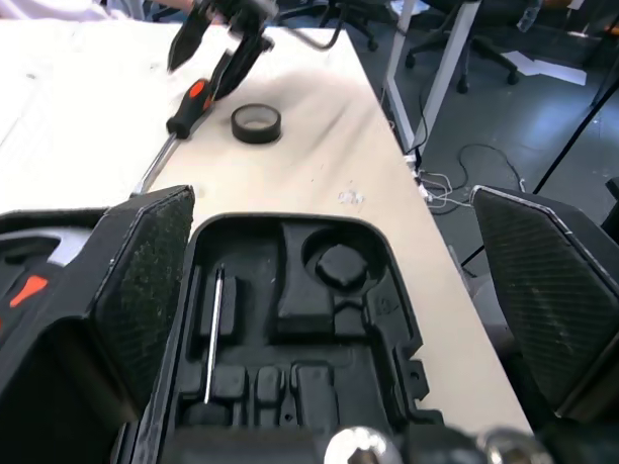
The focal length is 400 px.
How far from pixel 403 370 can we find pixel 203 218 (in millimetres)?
205

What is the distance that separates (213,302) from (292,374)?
6.8 centimetres

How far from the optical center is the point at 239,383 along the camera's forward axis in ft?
0.720

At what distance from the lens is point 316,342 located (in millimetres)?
251

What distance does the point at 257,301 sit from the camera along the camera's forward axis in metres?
0.268

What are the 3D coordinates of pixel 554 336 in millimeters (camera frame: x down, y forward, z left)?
(18, 68, -43)

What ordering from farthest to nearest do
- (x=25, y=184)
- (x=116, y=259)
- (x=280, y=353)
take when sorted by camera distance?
1. (x=25, y=184)
2. (x=280, y=353)
3. (x=116, y=259)

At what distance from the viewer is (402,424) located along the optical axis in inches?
8.50

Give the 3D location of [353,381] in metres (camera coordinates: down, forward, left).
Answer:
(0.088, 0.233, -0.026)

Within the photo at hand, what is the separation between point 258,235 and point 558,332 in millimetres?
250

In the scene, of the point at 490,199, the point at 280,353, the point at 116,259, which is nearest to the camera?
the point at 116,259

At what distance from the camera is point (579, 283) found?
0.206 feet

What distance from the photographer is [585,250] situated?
0.209 ft

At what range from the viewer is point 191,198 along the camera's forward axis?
10.2 cm

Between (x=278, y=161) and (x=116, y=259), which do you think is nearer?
(x=116, y=259)

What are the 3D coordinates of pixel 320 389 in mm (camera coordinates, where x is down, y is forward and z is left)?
(89, 222, -6)

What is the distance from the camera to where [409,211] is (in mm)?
375

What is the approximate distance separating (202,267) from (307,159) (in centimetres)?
19.5

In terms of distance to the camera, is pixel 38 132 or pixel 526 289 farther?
pixel 38 132

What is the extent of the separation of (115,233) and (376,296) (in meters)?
0.219

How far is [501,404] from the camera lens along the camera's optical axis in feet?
0.776

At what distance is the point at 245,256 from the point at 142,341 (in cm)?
22.8

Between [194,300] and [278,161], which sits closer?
[194,300]
